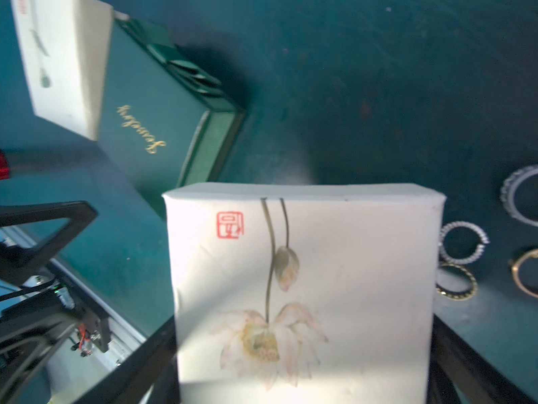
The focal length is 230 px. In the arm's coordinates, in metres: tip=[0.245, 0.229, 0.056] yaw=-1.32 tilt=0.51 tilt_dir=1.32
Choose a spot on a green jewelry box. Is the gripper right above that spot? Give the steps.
Green jewelry box: pixel (170, 121)
Spot straight below the gripper: (308, 326)
Offset right in the image ≈ -0.091 m
Offset up in the image ≈ 0.080 m
Image right, in the arm's axes = (cos(yaw), sin(yaw)) = (cos(-1.32), sin(-1.32)) = (0.248, -0.969)
Image up, in the arm's axes = (-sin(yaw), cos(yaw)) = (0.969, 0.248)
Move = offset right · image right + offset up · image up = -0.091 · (0.248, -0.969) + 0.080 · (0.969, 0.248) = (0.055, 0.108) m
New position = tip + move = (0.245, 0.229) + (0.055, 0.108) = (0.300, 0.337) m
Distance to move = √(0.055² + 0.108²) = 0.121 m
Lined up (within 0.02 m)? 0.121 ≥ 0.02, so no
